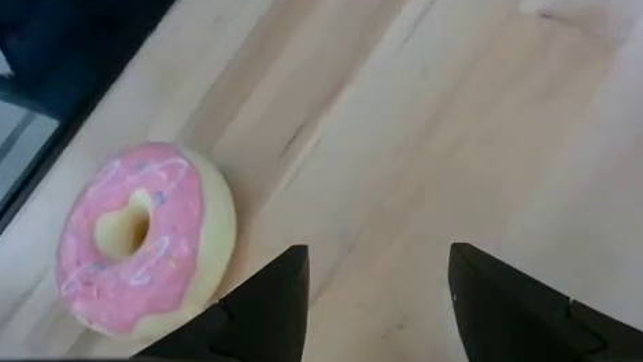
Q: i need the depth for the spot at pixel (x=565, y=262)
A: 14.6 cm
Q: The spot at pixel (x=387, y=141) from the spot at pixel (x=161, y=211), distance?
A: 10.1 cm
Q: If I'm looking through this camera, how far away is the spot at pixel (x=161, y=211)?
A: 19.2 cm
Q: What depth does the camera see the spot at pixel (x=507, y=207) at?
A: 16.1 cm
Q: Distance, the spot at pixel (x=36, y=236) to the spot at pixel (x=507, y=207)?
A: 25.6 cm
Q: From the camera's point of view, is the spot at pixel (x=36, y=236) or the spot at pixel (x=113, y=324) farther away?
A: The spot at pixel (x=36, y=236)
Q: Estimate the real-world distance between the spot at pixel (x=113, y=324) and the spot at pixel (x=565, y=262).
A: 17.4 cm
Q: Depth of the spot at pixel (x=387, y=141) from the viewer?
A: 19.1 cm
